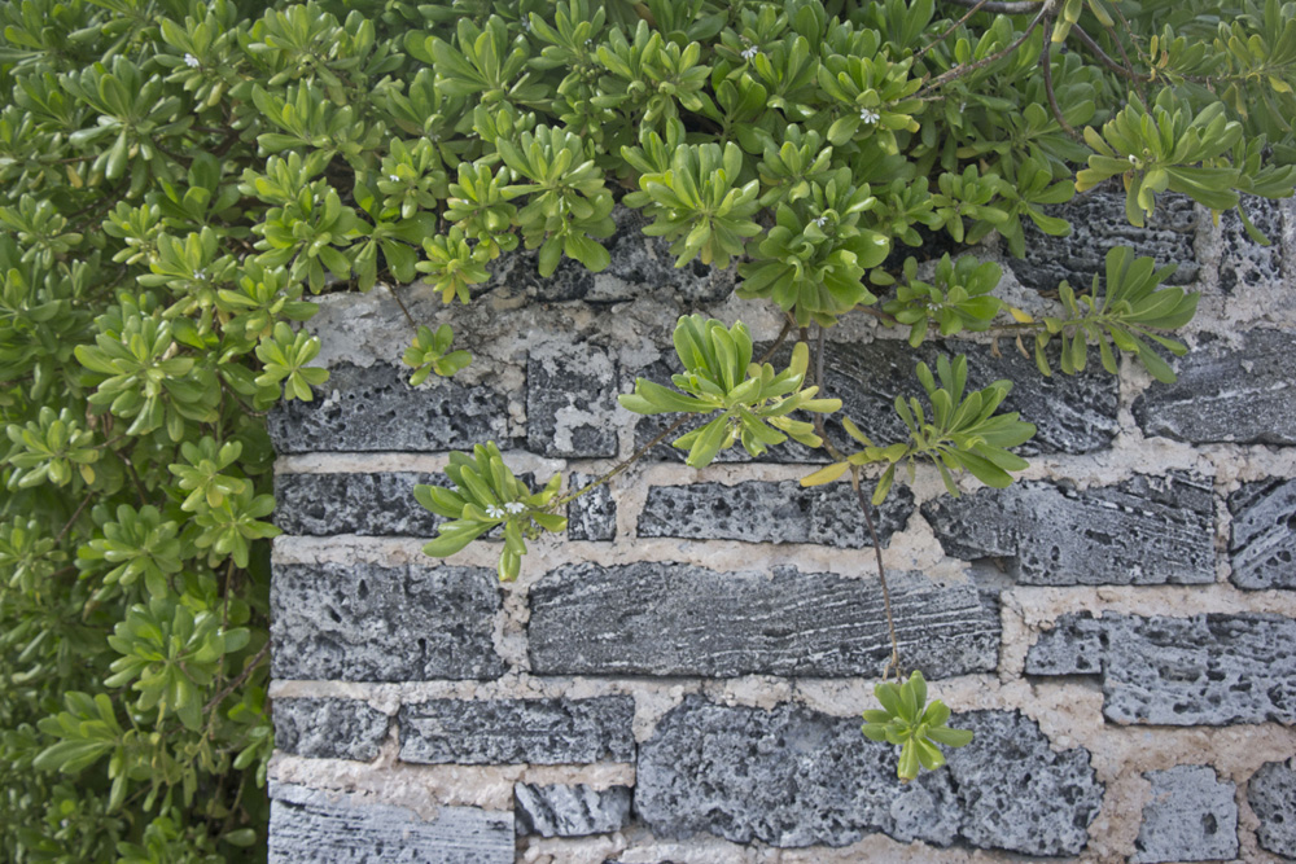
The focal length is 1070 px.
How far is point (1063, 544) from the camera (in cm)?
122.1
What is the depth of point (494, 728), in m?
1.226
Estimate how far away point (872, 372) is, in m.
1.222
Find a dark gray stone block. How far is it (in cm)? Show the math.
Position in the image: (892, 375)
Opposite edges: (627, 386), (1117, 398)
Apparent span = sqrt((1117 - 627)**2 + (398 - 386)**2) = 490 px
Physical span ~ 56.0 cm
Depth = focal length * physical span / apparent span = 1070 * 56.0 / 490 = 122.3 cm
